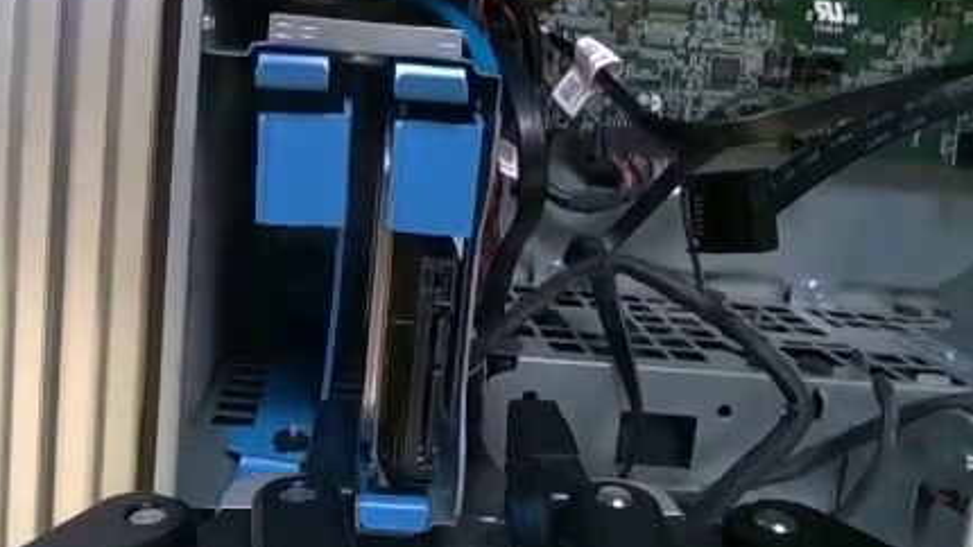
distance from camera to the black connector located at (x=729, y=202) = 15.1 cm
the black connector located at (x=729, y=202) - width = 1.4 cm
